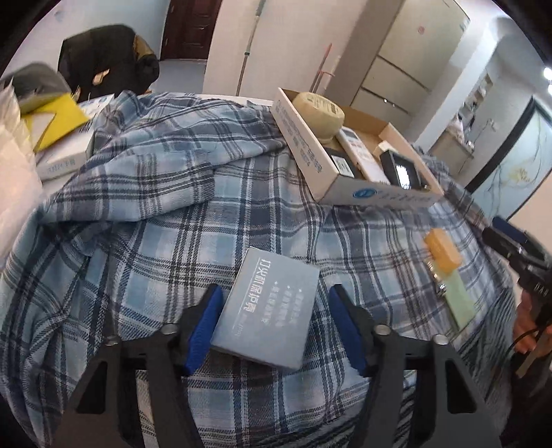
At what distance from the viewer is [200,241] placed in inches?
5.52

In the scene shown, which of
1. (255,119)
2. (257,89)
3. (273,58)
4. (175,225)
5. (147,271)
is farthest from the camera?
(257,89)

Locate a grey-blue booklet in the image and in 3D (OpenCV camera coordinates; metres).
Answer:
[267, 312], at (-0.004, 0.040, 0.103)

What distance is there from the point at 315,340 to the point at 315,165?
0.145 metres

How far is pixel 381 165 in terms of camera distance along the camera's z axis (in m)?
0.286

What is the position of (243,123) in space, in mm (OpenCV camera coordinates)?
(-38, -127, 221)

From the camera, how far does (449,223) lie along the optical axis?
0.291m

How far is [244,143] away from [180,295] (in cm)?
16.0

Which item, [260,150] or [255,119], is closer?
[260,150]

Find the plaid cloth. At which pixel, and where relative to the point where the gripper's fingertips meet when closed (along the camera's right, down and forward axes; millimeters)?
(155, 214), offset (-83, -48, -2)

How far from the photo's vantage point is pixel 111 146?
0.127 m

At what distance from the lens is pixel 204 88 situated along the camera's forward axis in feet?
4.137

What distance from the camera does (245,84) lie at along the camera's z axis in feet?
4.187

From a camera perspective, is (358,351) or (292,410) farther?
(292,410)

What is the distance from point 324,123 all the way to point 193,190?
0.575 feet

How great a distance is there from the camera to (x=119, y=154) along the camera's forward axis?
0.115m

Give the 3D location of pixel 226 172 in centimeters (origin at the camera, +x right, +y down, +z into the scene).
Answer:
(-4.5, -5.5, 18.5)

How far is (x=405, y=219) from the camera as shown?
231 mm

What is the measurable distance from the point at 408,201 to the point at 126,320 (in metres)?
0.301
